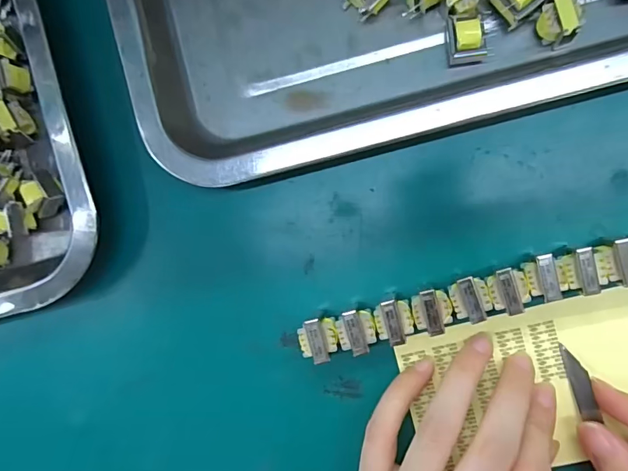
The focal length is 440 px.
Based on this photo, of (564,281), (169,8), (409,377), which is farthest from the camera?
(169,8)

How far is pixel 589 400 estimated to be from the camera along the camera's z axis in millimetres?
187

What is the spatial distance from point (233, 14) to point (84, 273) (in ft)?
0.478

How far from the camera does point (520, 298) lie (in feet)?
0.591

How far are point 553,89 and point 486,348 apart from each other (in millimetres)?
118

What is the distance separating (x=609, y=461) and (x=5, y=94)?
1.071ft

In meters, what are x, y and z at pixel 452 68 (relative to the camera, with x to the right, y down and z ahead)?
(0.068, -0.081, 0.202)

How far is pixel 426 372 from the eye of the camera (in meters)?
0.201

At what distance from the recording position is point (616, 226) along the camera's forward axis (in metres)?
0.186

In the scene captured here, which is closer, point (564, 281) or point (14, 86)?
point (564, 281)

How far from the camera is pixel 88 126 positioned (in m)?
0.230

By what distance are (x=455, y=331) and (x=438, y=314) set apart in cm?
2.7

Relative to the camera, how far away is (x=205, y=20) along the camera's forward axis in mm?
224

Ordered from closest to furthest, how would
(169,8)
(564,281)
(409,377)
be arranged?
(564,281)
(409,377)
(169,8)

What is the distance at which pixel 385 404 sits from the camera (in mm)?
193

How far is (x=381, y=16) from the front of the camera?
0.208 metres

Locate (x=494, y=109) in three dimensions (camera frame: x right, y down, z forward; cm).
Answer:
(7.9, -5.5, 18.0)

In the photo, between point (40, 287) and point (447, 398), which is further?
point (40, 287)

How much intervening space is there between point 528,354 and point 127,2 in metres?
0.252

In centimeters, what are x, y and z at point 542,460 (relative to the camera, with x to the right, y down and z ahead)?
(9.4, 9.2, 17.0)

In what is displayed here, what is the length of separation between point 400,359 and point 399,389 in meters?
0.019

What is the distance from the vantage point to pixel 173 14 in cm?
22.5

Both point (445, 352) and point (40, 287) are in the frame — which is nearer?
point (445, 352)
